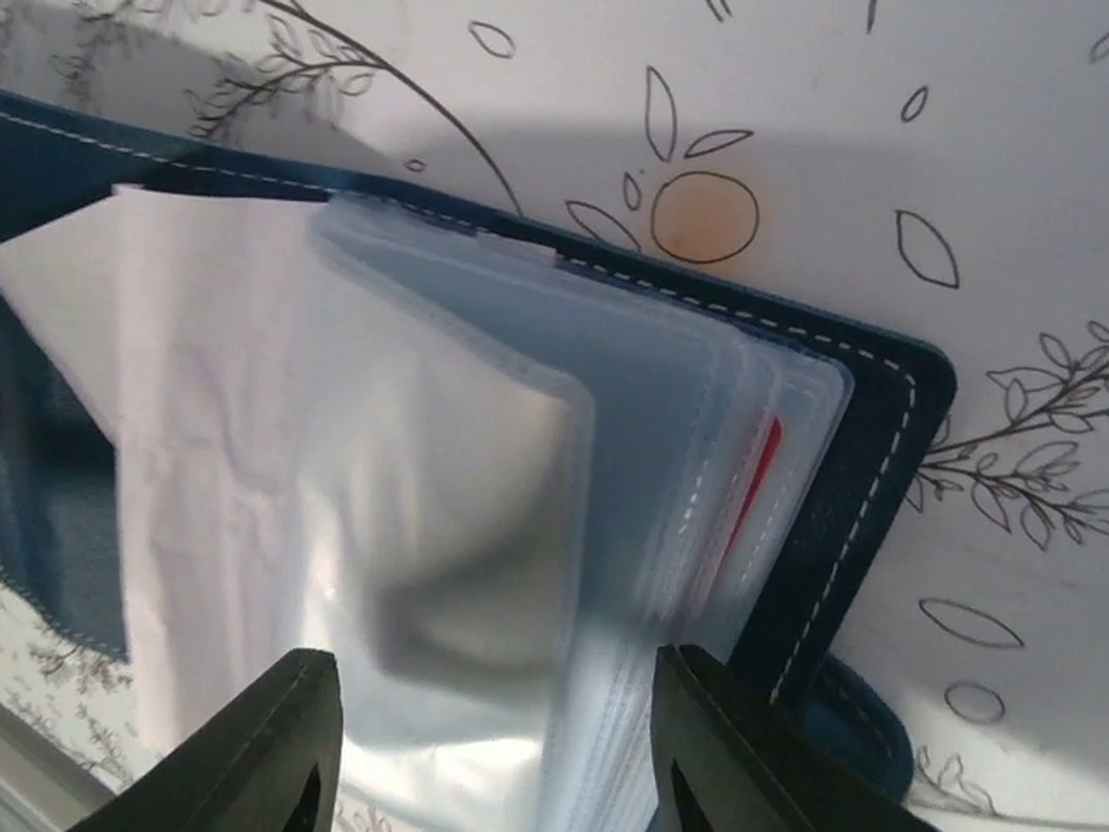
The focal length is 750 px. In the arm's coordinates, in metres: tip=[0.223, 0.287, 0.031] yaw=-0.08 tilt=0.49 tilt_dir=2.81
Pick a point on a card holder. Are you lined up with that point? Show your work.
Card holder: at (30, 160)
Where the gripper would land: (514, 676)
Offset right in the picture ≈ -0.083 m
Offset up in the picture ≈ 0.067 m
Picture right, in the arm's axes = (cos(yaw), sin(yaw)) = (cos(-0.08), sin(-0.08)) = (0.997, -0.080)
Picture up, in the arm's axes = (-sin(yaw), cos(yaw)) = (0.080, 0.997)
Move = offset right * picture right + offset up * picture up = -0.083 * (0.997, -0.080) + 0.067 * (0.080, 0.997) = (-0.077, 0.073) m
New position = tip + move = (0.223, 0.287) + (-0.077, 0.073) = (0.146, 0.360) m
Distance to move = sqrt((-0.077)^2 + 0.073^2) = 0.106 m
Lined up (within 0.02 m)? 0.106 >= 0.02, so no
